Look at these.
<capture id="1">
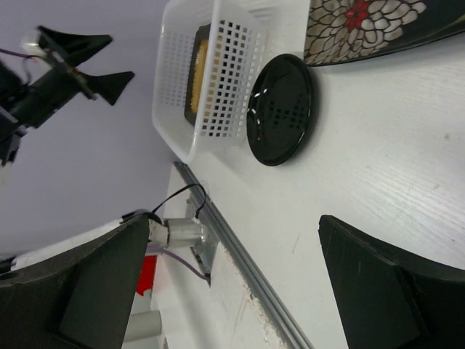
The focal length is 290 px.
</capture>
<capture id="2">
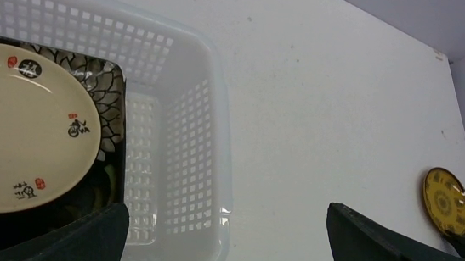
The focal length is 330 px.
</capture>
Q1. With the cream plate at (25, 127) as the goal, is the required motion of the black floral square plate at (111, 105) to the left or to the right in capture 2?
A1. left

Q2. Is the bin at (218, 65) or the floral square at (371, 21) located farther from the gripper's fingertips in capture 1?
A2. the bin

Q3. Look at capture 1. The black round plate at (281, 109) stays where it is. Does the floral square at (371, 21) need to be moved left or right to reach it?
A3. left

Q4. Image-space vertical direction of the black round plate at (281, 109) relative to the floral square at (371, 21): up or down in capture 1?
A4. down

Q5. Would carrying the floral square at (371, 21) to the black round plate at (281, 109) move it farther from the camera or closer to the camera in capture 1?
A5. farther

